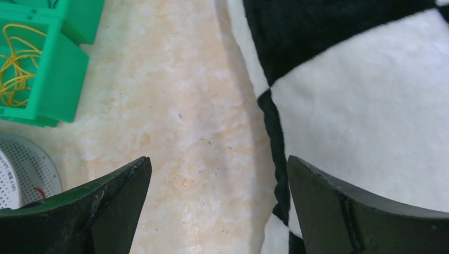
For this image, determine the depth of the spool near column 35, row 180. In centimeters, please. No need to be exact. Reply in plain English.
The camera is separated from the spool near column 35, row 180 by 30 cm.
Would the gripper have to move left or right to meet the spool near column 35, row 180? Reply in plain English.
Relative to my fingers, the spool near column 35, row 180 is on my left.
sideways offset the green tray near column 55, row 84 vs gripper
In centimeters, please. No need to be exact. Reply in plain English.
With respect to the gripper tips, the lateral displacement of the green tray near column 55, row 84 is 20 cm to the left.
Estimate the distance from the camera to the green tray near column 55, row 84. In centimeters, please. No need to be exact. Reply in plain English.
From where the picture was taken, the green tray near column 55, row 84 is about 27 cm away.
